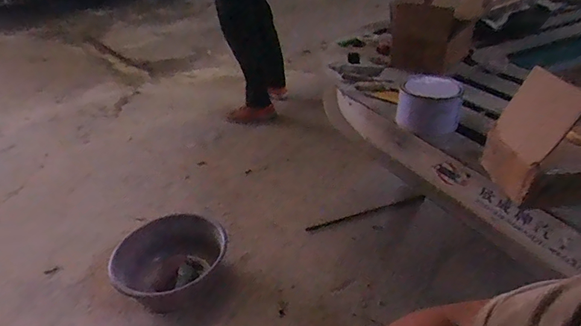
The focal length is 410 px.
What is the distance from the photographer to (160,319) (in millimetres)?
1162

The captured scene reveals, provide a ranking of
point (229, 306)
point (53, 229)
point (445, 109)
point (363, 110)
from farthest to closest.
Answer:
point (53, 229), point (229, 306), point (363, 110), point (445, 109)

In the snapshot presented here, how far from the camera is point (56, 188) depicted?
5.900 feet

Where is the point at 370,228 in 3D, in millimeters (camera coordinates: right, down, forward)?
(293, 240, 1496)

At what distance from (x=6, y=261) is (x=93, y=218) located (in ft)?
1.03

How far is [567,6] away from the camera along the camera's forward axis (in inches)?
59.69

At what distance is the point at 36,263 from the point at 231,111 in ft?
4.00

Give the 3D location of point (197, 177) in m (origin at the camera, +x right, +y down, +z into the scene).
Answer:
(-0.414, 0.063, 1.827)

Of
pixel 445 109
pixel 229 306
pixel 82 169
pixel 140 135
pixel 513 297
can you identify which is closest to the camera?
pixel 513 297

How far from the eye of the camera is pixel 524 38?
4.734ft

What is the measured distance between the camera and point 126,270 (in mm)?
1354

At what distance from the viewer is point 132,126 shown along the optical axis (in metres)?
2.21

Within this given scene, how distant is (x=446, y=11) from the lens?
1.26 metres

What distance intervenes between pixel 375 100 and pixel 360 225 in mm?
626

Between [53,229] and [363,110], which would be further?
[53,229]

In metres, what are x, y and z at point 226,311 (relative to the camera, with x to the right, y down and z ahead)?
(-0.186, 0.433, 1.185)

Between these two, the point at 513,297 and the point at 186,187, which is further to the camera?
the point at 186,187

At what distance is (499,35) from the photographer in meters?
1.28

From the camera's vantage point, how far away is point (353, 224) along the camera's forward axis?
5.002ft

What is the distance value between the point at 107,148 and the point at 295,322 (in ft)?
4.52

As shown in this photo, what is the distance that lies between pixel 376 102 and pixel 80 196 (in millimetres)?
1374

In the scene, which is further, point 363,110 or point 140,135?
point 140,135

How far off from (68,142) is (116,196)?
1.876ft
